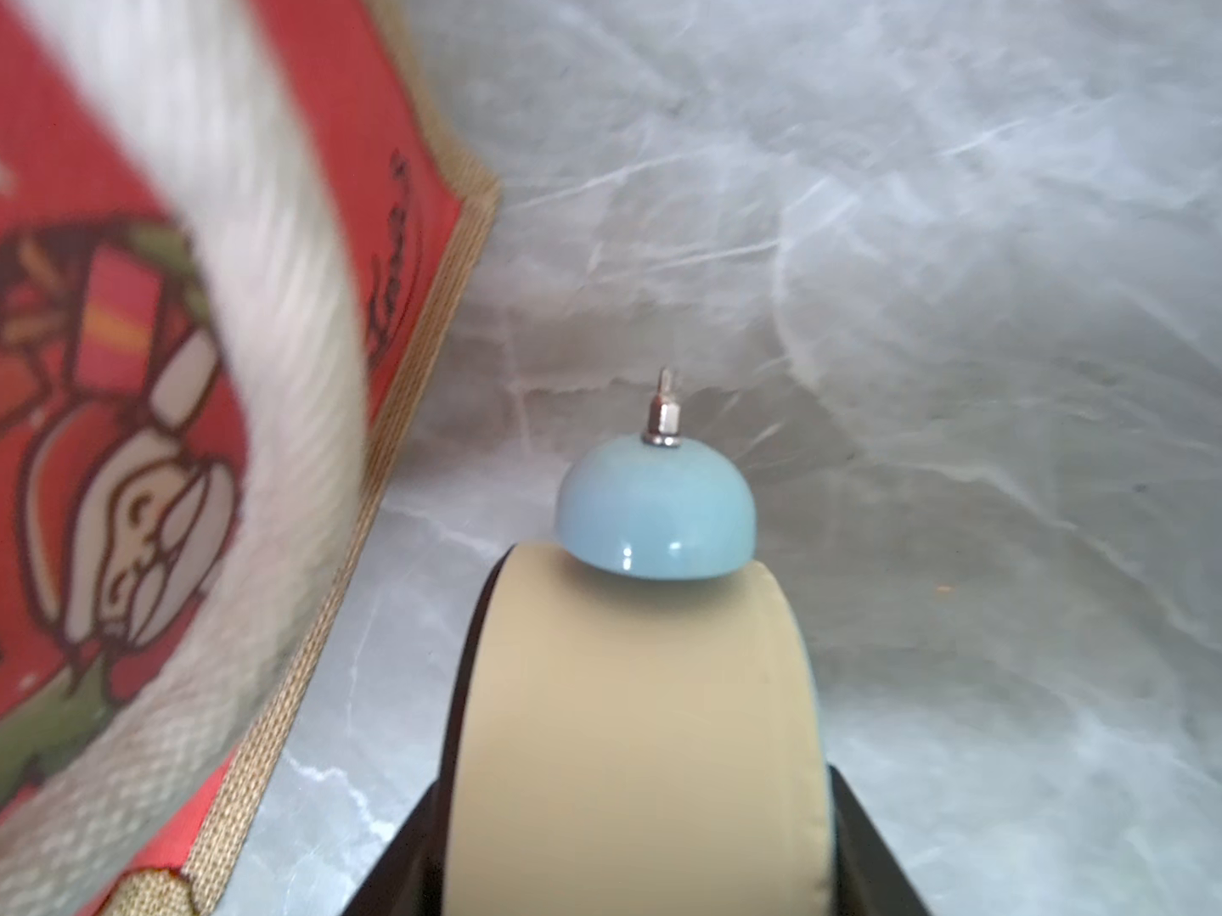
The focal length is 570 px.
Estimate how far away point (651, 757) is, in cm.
7.3
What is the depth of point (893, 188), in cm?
20.4
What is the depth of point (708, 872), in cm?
6.8
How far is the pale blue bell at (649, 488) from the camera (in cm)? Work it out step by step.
Actual span ≈ 2.7 cm
Endpoints: (602, 444), (735, 570)
Span in the image = sqrt((735 - 602)^2 + (570 - 444)^2) = 183 px
Distance from the camera = focal length * actual span / span in the image = 570 * 2.7 / 183 = 8.4 cm
